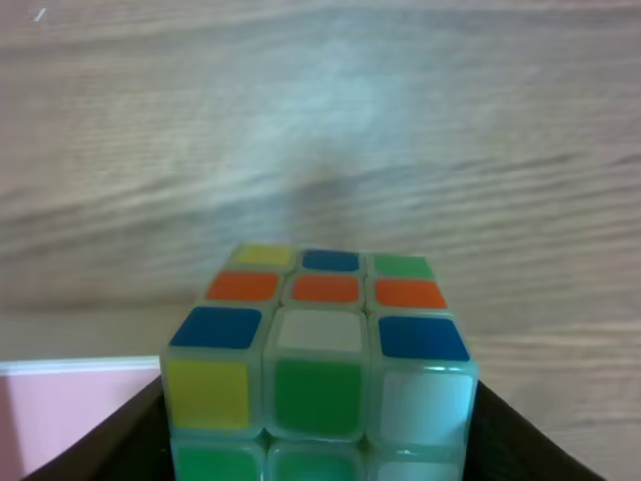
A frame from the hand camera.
1. What's the distance to the point at (x=399, y=273) from the camera position? Give it in cm. Return JSON.
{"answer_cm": 9.9}
2. Which has the larger depth value, the point at (x=445, y=52) or the point at (x=419, y=417)? Return JSON.
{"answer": "point at (x=445, y=52)"}
3. i need the depth for the point at (x=78, y=103)
Give it in cm. Return JSON.
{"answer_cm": 28.3}
4. Let me know the depth of the point at (x=100, y=95). Give it in cm. Return JSON.
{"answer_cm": 28.2}
5. How far from the camera would you say the point at (x=538, y=342) is? Give it in cm. Return JSON.
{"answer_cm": 30.7}
6. From this vantage point, how far off is the point at (x=92, y=193)? Give it in cm. Return JSON.
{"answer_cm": 29.2}
7. Q: distance between the point at (x=92, y=193) and the point at (x=100, y=95)? Give it in cm. Return JSON.
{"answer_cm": 6.5}
